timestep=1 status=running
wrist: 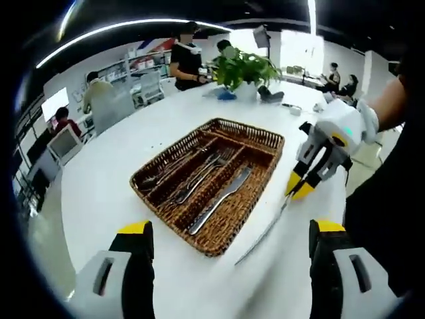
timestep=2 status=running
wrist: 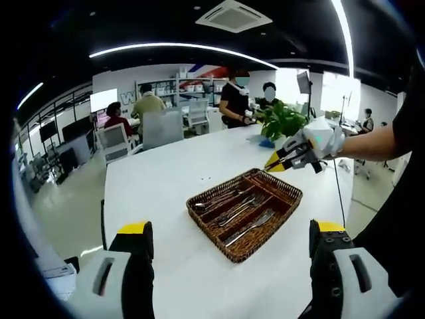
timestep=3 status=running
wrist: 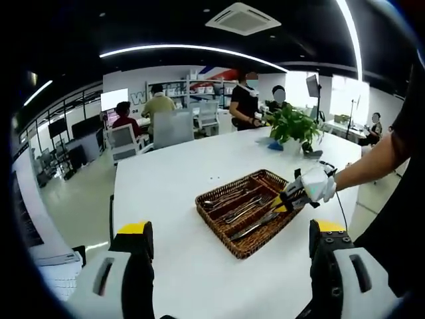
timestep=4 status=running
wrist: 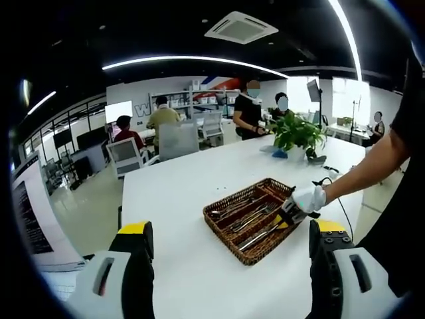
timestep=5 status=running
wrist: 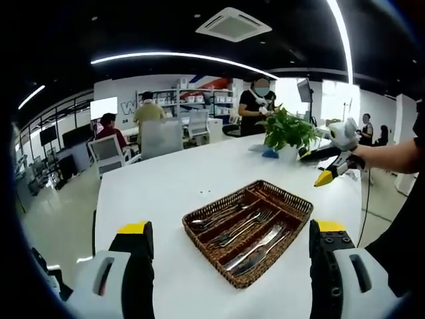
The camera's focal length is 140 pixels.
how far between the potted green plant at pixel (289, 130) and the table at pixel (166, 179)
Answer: Roughly 71.9 centimeters.
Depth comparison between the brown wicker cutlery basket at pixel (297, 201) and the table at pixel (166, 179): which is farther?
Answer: The table.
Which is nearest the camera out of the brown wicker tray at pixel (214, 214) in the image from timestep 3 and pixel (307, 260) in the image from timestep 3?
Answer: Pixel (307, 260) in the image from timestep 3.
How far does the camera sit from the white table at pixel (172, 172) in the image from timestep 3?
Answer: Roughly 69.5 centimeters.
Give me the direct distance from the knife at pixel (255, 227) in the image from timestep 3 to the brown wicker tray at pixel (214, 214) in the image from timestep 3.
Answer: Roughly 14.1 centimeters.
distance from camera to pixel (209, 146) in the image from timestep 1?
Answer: Roughly 37.2 centimeters.
